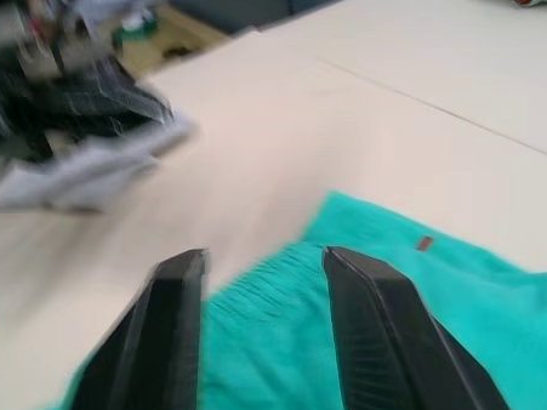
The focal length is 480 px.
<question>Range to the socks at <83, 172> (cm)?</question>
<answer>roughly 38.3 centimetres</answer>
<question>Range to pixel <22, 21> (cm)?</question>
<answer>roughly 21.5 centimetres</answer>
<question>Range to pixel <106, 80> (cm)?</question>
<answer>roughly 21.5 centimetres</answer>
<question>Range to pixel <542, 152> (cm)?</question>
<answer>roughly 30.1 centimetres</answer>
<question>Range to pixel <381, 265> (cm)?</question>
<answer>roughly 8.6 centimetres</answer>
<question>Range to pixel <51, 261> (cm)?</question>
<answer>roughly 33.1 centimetres</answer>
